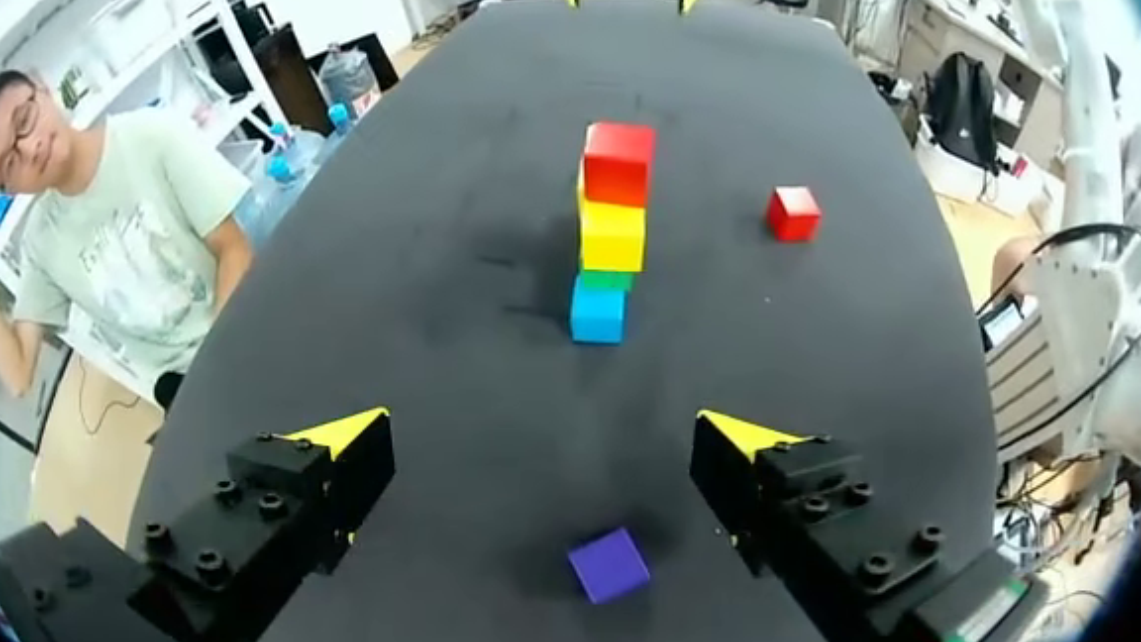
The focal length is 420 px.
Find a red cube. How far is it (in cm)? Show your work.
Pixel: (615, 151)
Endpoints: (582, 159), (651, 167)
Span in pixels = sqrt((651 - 582)**2 + (167 - 159)**2) = 69 px
Actual span ~ 3.2 cm
Depth = focal length * actual span / span in pixels = 420 * 3.2 / 69 = 19.5 cm
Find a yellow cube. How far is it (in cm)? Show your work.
Pixel: (611, 230)
Endpoints: (581, 224), (644, 224)
Span in pixels = 644 - 581 = 63 px
Actual span ~ 3.1 cm
Depth = focal length * actual span / span in pixels = 420 * 3.1 / 63 = 20.7 cm
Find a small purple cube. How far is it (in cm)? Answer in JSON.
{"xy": [611, 567], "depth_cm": 15.4}
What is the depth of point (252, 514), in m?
0.052
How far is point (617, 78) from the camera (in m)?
0.459
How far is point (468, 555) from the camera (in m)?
0.186
